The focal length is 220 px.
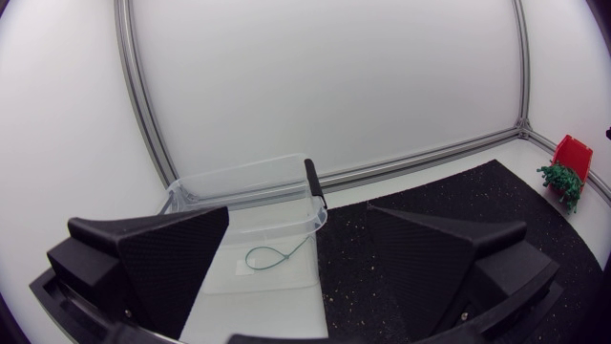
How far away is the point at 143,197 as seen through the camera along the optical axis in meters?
0.432

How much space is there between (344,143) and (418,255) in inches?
19.96

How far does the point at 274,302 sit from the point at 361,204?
0.931 feet

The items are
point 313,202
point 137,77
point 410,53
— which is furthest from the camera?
point 410,53

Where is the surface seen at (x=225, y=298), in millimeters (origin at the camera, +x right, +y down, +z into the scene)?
(-129, 259, 317)

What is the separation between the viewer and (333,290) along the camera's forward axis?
11.57 inches

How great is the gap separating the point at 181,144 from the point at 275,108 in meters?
0.277

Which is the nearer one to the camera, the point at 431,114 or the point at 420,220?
the point at 420,220

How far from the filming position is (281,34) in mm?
439

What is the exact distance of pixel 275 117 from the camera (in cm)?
52.1

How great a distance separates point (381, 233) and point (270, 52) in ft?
1.525

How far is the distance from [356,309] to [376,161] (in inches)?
16.29

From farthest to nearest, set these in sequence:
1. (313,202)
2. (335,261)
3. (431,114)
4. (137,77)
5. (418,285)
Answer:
(431,114) > (137,77) > (335,261) > (313,202) > (418,285)

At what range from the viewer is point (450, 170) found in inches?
20.14

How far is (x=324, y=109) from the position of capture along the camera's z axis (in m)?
0.520

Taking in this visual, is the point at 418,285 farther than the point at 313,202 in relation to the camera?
No

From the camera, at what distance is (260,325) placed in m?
0.263

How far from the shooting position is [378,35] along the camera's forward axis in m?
0.446

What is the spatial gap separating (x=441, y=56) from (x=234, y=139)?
2.039 feet

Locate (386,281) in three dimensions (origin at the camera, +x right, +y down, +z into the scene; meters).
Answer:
(0.143, 0.200, 0.283)

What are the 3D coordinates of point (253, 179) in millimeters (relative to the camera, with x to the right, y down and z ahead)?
(-115, 62, 569)

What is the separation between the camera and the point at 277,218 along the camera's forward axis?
510 mm

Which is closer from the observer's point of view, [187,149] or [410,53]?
[410,53]
